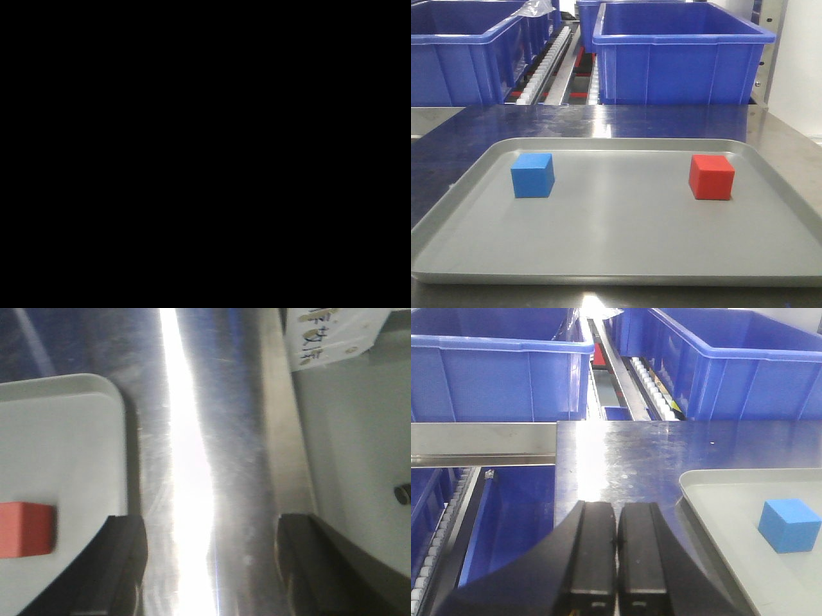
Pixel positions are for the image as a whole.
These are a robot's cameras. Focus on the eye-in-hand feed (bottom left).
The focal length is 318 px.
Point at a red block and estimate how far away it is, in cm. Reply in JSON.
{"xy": [25, 529], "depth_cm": 21.1}
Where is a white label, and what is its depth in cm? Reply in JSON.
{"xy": [334, 334], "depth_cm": 98.1}
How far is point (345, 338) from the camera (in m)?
1.012
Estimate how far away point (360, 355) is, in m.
1.133
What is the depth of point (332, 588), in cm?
7.6
